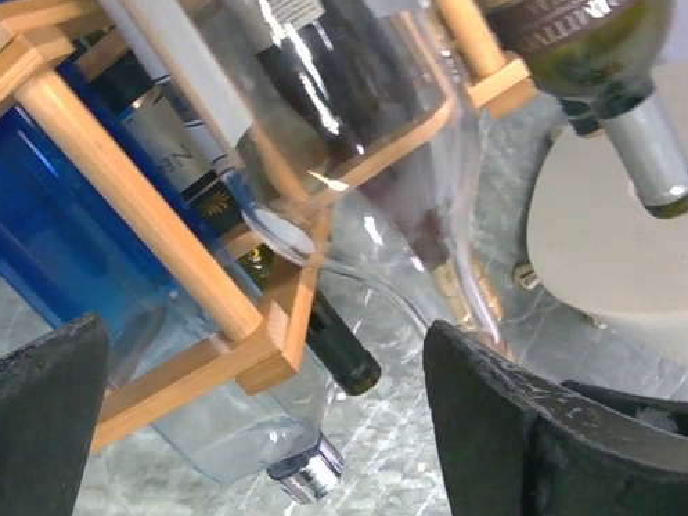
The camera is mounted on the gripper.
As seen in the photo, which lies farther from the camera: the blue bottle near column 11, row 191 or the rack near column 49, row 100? the blue bottle
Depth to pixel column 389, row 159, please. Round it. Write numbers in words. twenty centimetres
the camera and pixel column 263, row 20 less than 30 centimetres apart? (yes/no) yes
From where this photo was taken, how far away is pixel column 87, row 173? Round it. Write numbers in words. sixteen centimetres
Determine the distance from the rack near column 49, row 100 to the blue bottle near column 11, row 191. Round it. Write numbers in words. eight centimetres
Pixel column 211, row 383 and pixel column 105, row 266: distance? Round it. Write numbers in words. seven centimetres
